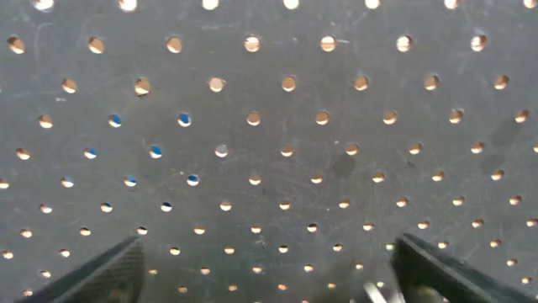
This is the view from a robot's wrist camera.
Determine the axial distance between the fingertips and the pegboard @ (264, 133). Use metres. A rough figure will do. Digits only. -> 0.03
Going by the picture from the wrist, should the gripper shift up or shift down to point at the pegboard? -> up
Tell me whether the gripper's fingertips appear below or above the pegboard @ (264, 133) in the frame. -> below
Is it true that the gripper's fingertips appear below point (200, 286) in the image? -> no
